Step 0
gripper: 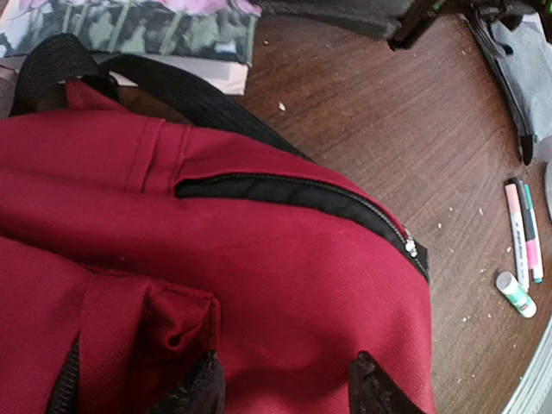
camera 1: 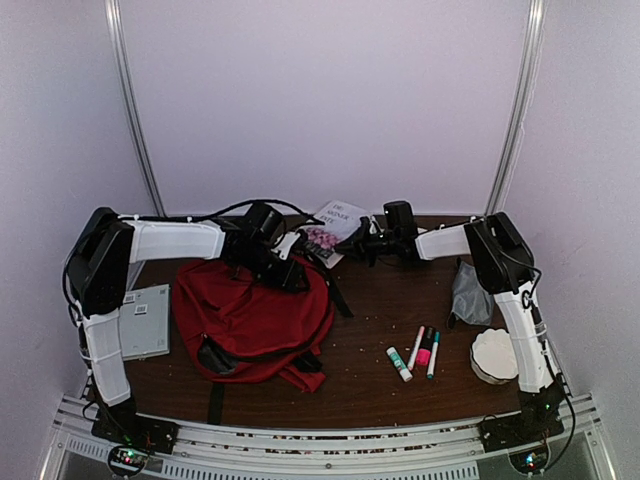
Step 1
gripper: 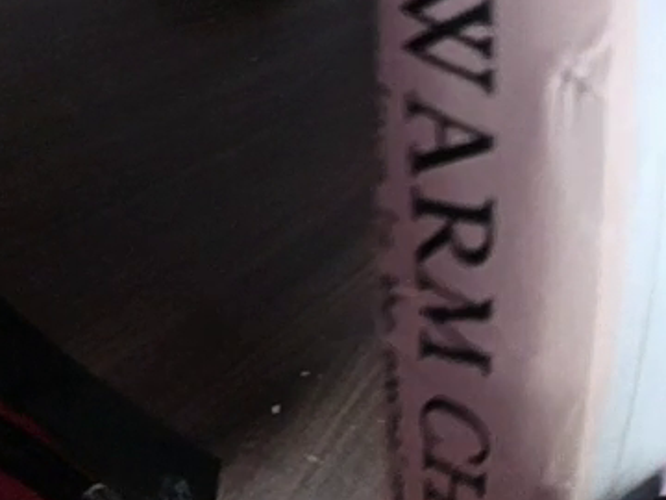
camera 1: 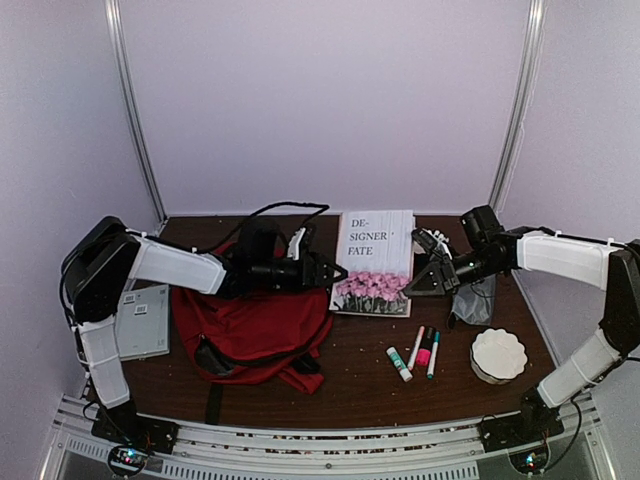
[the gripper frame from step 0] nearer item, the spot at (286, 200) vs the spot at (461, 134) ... the spot at (286, 200)
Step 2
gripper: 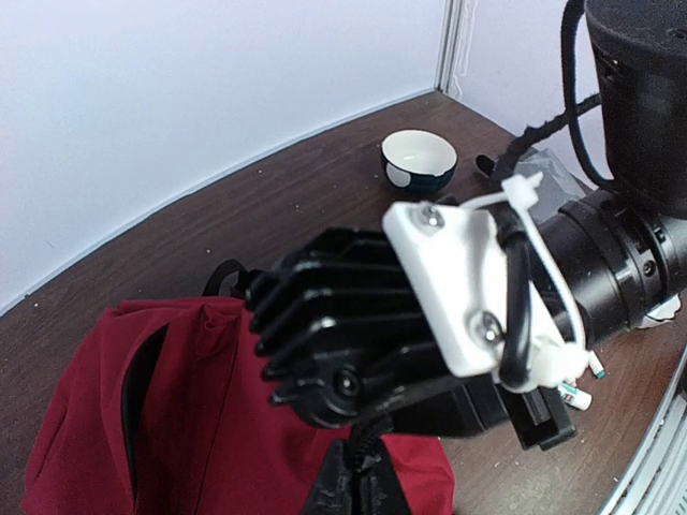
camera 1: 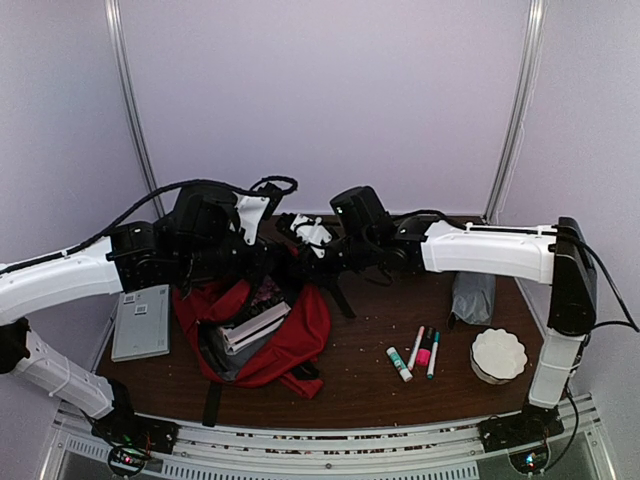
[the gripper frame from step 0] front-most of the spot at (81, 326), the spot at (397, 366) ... the spot at (81, 326)
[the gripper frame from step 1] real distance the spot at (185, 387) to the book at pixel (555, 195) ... 18.5 cm
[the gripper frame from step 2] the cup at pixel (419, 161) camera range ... 51.3 cm
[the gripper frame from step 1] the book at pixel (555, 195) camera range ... 5.5 cm
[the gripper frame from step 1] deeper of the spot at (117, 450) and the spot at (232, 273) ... the spot at (232, 273)
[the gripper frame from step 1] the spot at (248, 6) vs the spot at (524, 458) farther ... the spot at (248, 6)
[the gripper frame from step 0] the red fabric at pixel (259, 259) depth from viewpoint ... 8.9 cm
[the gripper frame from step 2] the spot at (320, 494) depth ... 7.2 cm
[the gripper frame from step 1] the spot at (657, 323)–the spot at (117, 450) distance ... 17.5 cm
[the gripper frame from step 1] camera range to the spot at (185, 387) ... 21.6 cm
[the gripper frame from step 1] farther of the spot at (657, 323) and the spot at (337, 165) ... the spot at (337, 165)
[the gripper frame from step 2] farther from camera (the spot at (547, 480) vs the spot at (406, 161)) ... the spot at (406, 161)
